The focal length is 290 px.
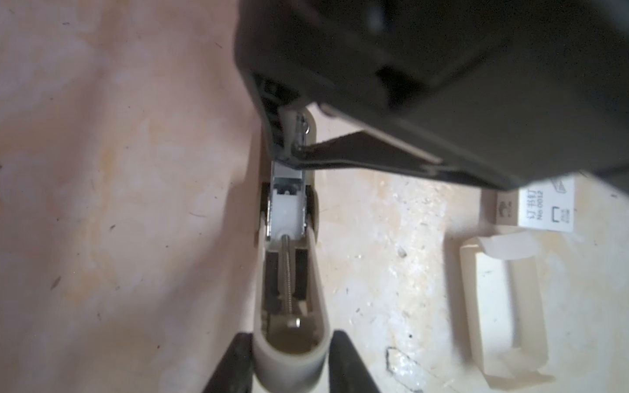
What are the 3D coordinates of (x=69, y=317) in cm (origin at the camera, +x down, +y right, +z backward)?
(5.3, -11.5, -13.1)

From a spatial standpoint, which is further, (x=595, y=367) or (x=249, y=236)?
(x=595, y=367)

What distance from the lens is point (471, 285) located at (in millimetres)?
155

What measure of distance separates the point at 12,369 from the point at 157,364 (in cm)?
6.4

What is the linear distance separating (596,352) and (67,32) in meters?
0.32

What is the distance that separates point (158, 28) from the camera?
14.0 cm

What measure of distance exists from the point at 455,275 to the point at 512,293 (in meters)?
0.03

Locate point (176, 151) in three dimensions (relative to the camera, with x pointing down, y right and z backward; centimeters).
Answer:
(-2.1, -6.9, -14.0)

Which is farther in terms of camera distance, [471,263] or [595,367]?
[595,367]

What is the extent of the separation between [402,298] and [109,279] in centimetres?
14.4

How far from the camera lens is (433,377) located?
6.27 inches

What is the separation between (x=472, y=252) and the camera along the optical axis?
15.3cm

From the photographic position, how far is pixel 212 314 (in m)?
0.14

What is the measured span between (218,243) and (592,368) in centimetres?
20.7

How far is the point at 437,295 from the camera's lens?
16.1 centimetres

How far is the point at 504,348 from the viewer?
0.542ft

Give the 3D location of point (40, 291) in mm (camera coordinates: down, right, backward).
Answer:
(41, -128, -129)

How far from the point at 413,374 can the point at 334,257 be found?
0.07 meters

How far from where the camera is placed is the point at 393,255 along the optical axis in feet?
0.52

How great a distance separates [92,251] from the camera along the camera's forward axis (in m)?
0.13
